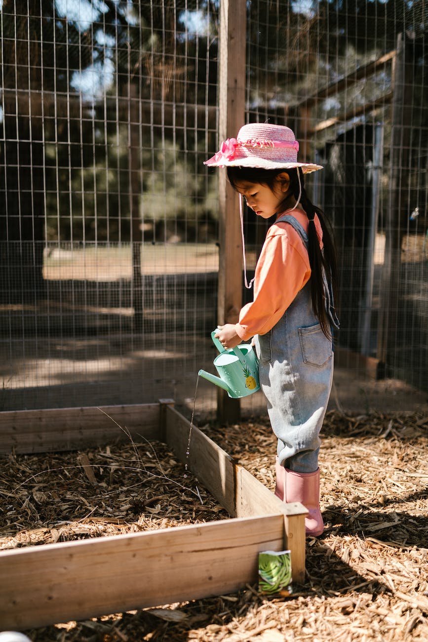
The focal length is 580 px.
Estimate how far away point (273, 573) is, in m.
1.98
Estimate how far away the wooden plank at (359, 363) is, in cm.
519.5
